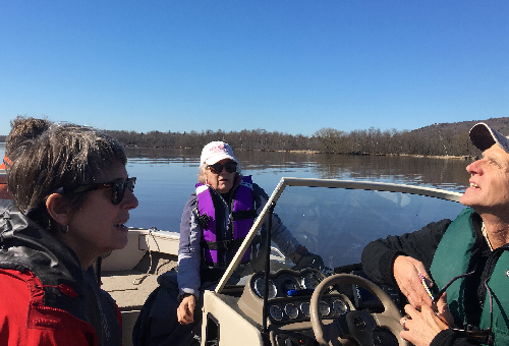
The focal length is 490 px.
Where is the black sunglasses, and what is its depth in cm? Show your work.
Location: (114, 184)
Endpoints: (68, 191), (133, 187)
Size in the image = √((133 − 68)² + (191 − 187)²) = 65 px
True size ≈ 12.8 cm
Depth = focal length × true size / size in the image = 490 × 12.8 / 65 = 96.5 cm
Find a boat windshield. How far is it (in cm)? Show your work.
Location: (334, 223)
Endpoints: (222, 278), (460, 194)
Size in the image = √((460 − 222)² + (278 − 194)²) = 252 px
True size ≈ 69.2 cm
Depth = focal length × true size / size in the image = 490 × 69.2 / 252 = 134.6 cm
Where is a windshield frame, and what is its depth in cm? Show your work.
Location: (327, 185)
Endpoints: (217, 285), (461, 193)
Size in the image = √((461 − 217)² + (285 − 193)²) = 261 px
True size ≈ 71.0 cm
Depth = focal length × true size / size in the image = 490 × 71.0 / 261 = 133.3 cm
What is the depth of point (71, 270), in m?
0.85
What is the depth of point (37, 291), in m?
0.80
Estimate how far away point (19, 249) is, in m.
0.83
